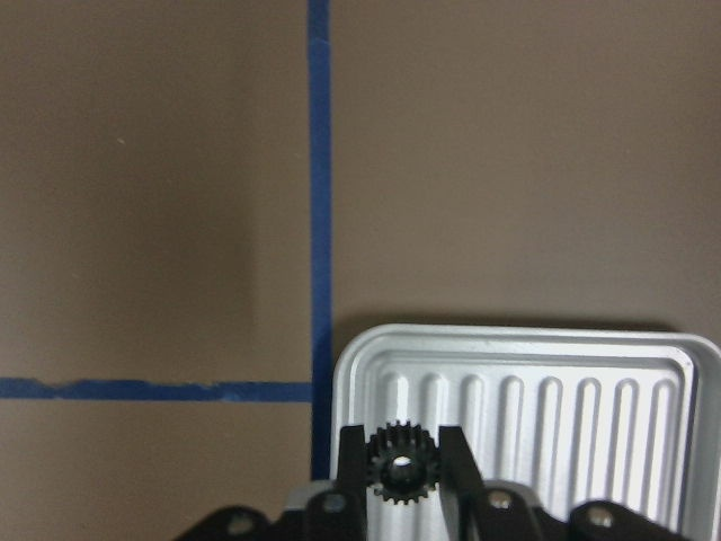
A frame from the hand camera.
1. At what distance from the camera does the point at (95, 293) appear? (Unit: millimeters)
Approx. 245 mm.
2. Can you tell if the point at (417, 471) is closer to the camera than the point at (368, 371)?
Yes.
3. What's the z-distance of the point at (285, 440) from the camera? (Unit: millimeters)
Approx. 260 mm.
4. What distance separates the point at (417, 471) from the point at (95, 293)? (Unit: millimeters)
Approx. 174 mm.
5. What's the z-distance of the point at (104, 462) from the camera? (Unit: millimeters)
Approx. 254 mm.
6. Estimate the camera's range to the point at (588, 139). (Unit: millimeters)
Approx. 256 mm.
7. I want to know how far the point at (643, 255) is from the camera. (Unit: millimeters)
Approx. 265 mm.
